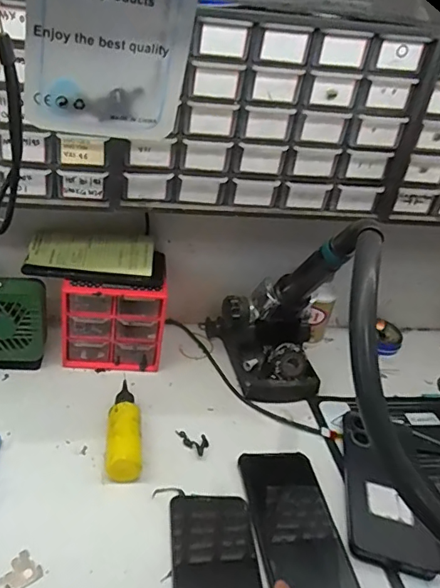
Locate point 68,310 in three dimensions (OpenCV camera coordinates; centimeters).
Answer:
(-18.4, 1.9, 56.6)

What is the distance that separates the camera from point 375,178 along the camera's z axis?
0.517 metres

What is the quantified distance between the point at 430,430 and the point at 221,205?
38.1 cm

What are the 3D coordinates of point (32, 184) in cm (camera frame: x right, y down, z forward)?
(-18.5, -10.8, 44.8)

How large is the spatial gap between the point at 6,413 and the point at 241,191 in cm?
36.0

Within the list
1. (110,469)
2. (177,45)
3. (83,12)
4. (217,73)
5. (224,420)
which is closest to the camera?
(83,12)

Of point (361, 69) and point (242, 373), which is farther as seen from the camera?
point (242, 373)

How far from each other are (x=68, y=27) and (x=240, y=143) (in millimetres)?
272

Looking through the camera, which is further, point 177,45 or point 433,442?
point 433,442

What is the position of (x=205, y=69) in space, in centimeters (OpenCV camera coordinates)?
(-1.4, -20.5, 42.5)

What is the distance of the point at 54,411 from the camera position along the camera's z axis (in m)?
0.553

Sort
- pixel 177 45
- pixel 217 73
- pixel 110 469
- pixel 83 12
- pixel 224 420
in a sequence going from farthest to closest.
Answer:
pixel 224 420, pixel 110 469, pixel 217 73, pixel 177 45, pixel 83 12

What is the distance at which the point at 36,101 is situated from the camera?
0.227 meters

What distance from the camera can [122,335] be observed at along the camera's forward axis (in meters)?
0.616

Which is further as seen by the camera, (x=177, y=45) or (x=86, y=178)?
(x=86, y=178)

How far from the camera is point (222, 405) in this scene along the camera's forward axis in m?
0.607

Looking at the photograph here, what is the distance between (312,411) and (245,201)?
0.913ft

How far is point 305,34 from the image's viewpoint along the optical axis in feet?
1.395

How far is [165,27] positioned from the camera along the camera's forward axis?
22.7 cm

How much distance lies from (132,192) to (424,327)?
55.8 cm

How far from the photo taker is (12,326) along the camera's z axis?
553 mm

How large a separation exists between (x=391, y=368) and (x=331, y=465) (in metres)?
0.225

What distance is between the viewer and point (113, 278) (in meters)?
0.566
